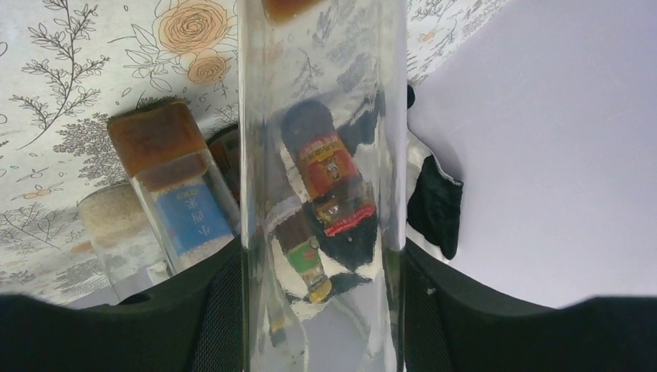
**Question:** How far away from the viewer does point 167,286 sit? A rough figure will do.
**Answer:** 8 cm

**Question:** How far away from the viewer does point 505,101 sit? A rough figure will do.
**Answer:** 45 cm

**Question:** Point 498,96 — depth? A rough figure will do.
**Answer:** 46 cm

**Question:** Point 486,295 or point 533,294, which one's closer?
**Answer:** Point 486,295

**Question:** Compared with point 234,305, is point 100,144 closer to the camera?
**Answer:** No

